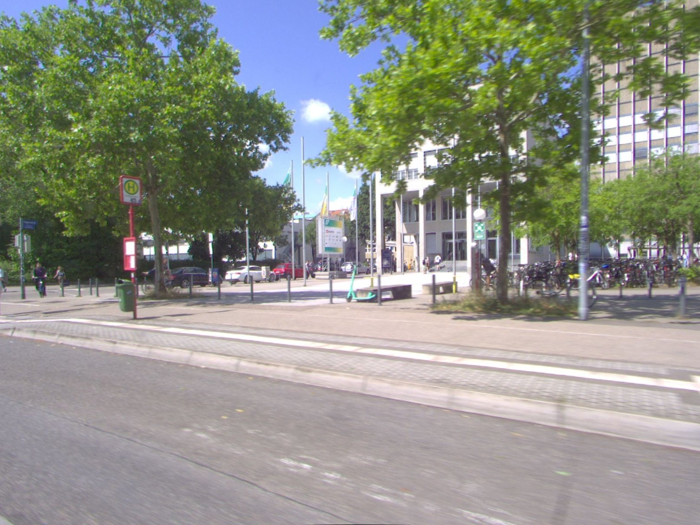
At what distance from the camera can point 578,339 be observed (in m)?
6.53

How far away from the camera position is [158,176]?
56.9 feet

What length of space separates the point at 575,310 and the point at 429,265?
39.9 m

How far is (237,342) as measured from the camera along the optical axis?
273 inches

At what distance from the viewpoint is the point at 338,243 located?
130 feet

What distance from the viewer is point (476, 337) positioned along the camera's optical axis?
6.82 meters

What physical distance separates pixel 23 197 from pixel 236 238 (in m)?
22.8

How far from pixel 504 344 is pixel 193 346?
4699mm

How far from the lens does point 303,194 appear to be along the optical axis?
30.1 metres

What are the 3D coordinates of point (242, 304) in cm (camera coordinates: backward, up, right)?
(-1258, -119, -313)

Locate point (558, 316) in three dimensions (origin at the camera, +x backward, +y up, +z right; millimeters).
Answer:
(-8918, -1098, 4362)

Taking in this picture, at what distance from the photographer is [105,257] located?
140 ft

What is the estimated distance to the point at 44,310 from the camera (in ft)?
47.3

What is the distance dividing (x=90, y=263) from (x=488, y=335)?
135 ft

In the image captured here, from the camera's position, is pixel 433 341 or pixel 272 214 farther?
pixel 272 214

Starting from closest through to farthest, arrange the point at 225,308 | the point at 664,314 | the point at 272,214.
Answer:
the point at 664,314
the point at 225,308
the point at 272,214

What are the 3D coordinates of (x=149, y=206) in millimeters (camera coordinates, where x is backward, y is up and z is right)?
(-20830, 2582, -9614)

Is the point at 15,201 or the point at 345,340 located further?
the point at 15,201

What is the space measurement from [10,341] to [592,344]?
34.4 ft

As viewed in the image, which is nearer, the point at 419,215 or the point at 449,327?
the point at 449,327

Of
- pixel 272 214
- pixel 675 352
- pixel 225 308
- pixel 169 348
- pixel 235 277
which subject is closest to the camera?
pixel 675 352

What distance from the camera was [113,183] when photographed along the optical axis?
1977 cm

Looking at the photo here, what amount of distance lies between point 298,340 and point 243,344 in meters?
0.87
